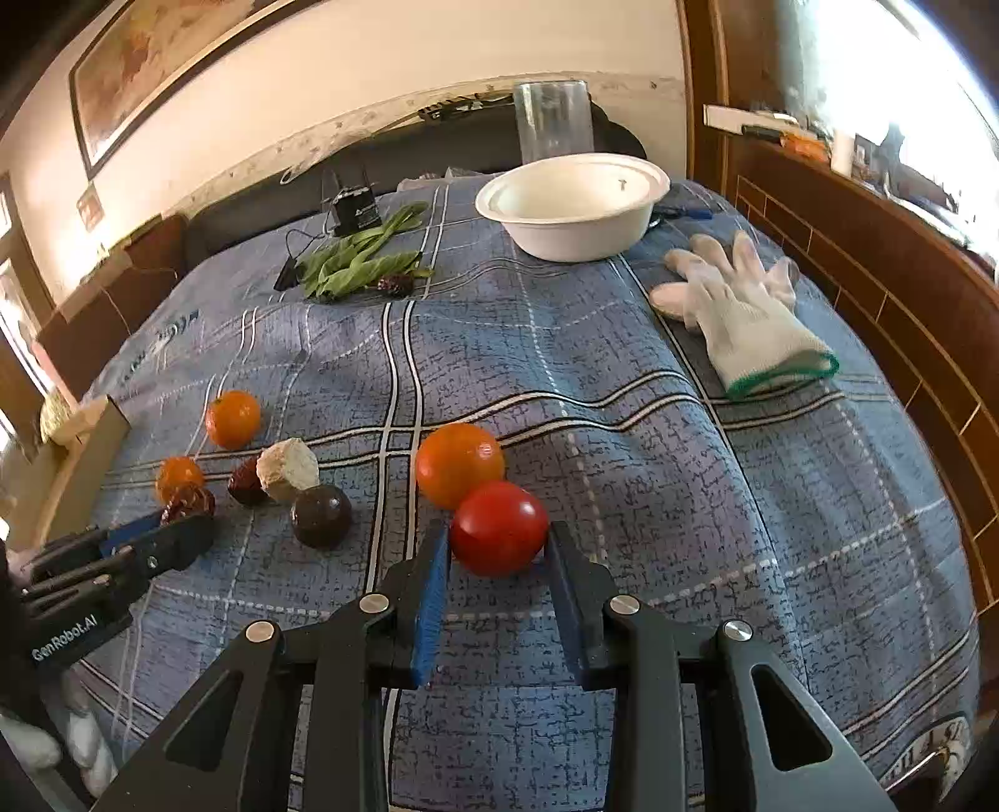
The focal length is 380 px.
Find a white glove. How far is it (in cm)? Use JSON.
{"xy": [757, 345], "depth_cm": 15.2}
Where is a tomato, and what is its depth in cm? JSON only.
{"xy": [501, 525], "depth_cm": 10.8}
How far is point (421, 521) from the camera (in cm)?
14.5
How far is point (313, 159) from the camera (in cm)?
100.5
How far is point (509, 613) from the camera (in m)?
0.117
